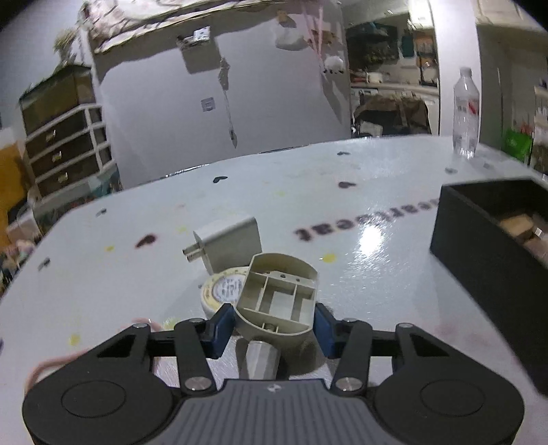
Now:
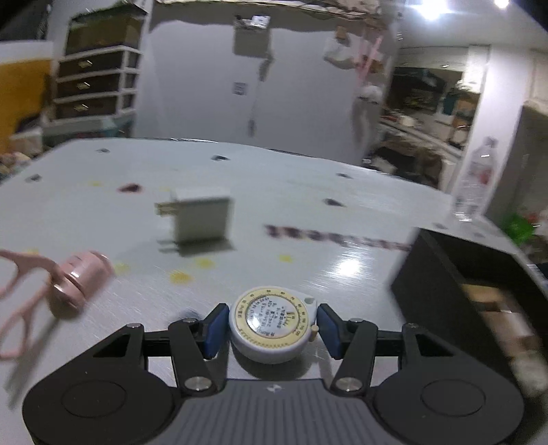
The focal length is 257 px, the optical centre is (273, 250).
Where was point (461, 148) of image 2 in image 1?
[436, 85]
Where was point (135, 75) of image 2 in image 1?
[104, 128]
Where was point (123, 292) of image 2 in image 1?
hidden
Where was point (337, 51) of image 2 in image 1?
[286, 35]
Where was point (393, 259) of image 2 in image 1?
[423, 221]
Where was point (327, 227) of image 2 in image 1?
[351, 212]
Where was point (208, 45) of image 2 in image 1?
[162, 75]
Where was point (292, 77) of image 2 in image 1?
[253, 75]
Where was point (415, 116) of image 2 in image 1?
[381, 70]
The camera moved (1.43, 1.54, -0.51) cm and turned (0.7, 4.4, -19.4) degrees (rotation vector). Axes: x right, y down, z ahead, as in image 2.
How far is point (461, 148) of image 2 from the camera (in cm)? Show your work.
Match in image 1: (436, 85)
Lens distortion: too large to triangulate
Estimated depth ≈ 153.8 cm
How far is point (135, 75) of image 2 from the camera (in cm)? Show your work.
Match in image 1: (104, 128)
Lens distortion: too large to triangulate
Estimated depth ≈ 78.9 cm
